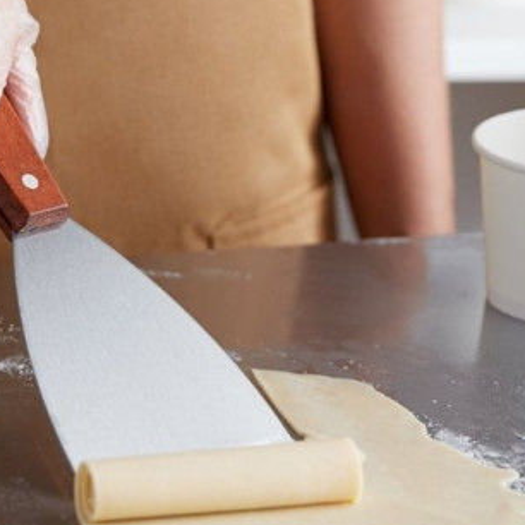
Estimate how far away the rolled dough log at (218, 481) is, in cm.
94.9
